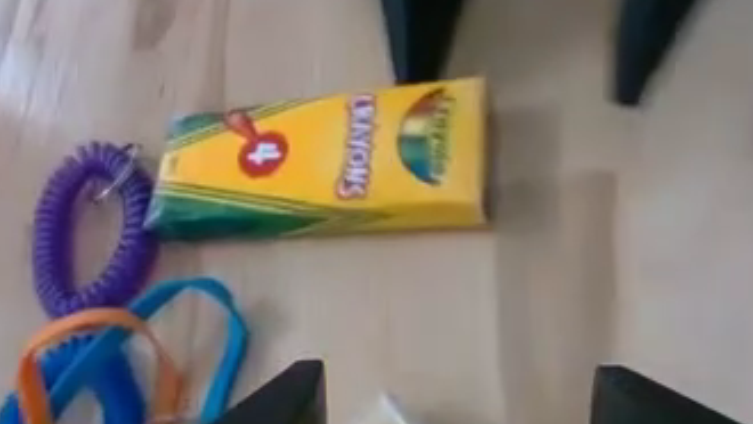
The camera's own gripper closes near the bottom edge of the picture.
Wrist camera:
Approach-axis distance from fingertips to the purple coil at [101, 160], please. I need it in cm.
13.5 centimeters.
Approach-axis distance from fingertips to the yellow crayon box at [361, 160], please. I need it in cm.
10.0 centimeters.
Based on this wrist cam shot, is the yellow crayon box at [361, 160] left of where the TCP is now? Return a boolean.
True
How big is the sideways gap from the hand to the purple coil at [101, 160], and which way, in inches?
For the purple coil at [101, 160]: 4.0 inches left.
